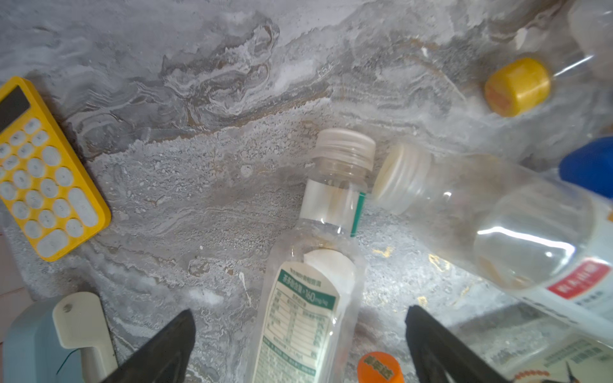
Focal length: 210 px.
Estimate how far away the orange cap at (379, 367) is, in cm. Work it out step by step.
Physical size ≈ 2.8 cm
Edges: (357, 367), (399, 367)
Apparent size = 399 - 357 = 42 px
Depth = focal length · physical size / apparent size = 210 · 2.8 / 42 = 14.0 cm
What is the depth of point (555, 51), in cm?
14.6
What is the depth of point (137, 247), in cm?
20.0
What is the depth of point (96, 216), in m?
0.192
